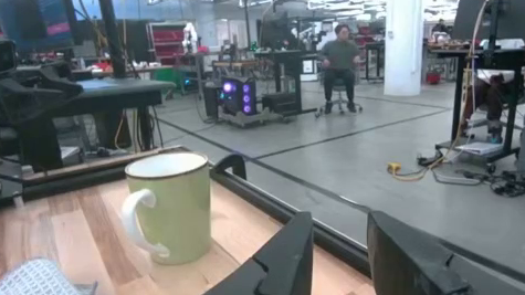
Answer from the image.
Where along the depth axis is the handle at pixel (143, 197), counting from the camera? 0.385 m
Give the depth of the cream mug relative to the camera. 0.398 m
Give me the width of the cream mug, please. 0.096 m
